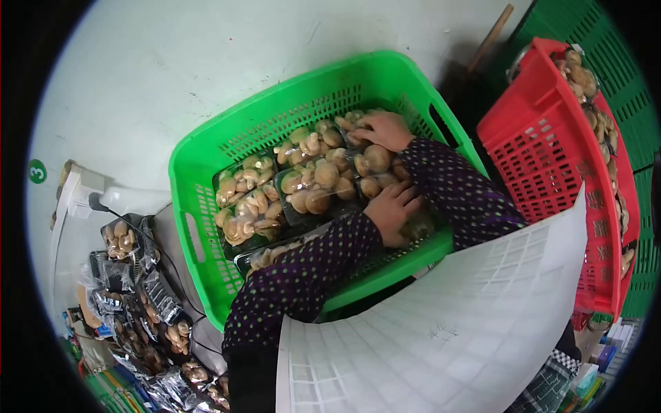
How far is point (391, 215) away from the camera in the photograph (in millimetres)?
341

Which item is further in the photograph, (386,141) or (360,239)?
(386,141)

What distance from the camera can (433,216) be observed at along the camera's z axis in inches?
16.40

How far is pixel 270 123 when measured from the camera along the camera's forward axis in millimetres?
461

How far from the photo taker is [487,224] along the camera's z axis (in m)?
0.239

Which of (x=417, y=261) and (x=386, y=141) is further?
(x=386, y=141)

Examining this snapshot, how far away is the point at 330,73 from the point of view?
38.8 cm

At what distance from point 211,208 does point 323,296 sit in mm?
362

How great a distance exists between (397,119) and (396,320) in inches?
14.59

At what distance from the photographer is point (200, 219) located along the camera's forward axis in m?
0.389

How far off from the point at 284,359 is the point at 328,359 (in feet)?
0.140

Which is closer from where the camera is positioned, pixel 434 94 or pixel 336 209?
pixel 434 94

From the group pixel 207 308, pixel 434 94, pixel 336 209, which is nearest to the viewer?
pixel 207 308

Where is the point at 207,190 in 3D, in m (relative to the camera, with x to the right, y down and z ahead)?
(-0.363, -0.025, 0.459)

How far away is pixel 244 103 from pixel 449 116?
41.3cm

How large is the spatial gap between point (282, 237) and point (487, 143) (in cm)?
52.1

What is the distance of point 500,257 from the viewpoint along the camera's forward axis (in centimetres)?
17.3

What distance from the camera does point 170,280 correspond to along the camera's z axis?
0.484m

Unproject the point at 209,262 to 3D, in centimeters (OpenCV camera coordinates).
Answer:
(-28.6, 12.7, 35.4)

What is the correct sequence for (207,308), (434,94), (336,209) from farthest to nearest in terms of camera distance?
(336,209), (434,94), (207,308)

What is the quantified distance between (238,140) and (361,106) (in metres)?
0.339

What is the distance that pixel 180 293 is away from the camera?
18.52 inches

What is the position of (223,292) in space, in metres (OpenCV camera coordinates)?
(-0.258, 0.190, 0.350)
